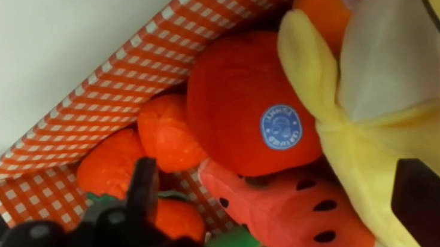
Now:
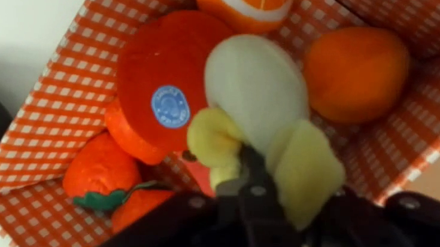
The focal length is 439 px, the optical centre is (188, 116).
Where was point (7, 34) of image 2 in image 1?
[21, 132]
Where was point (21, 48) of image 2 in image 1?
hidden
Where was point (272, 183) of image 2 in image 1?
on the gripper
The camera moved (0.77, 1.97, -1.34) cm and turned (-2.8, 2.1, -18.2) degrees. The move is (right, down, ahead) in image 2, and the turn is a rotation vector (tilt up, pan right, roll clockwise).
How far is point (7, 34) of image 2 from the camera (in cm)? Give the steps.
Match in image 1: (21, 132)
Lens distortion: small
Without the rotation = (21, 132) rotated by (2.8, -2.1, 18.2) degrees = (9, 55)
Shift in y = 55 - 34 = 21 px
Pixels from centre = 55 - 116 = -61 px
Depth = (focal length * move down - pixels from centre * move ahead) / shift = (439 * 1.97 - (-61) * (-1.34)) / 21 = (864.83 - 81.74) / 21 = 783.09 / 21 = 37.3 cm
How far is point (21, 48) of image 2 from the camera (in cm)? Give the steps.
Match in image 1: hidden, so can't triangulate
Depth: about 36.7 cm
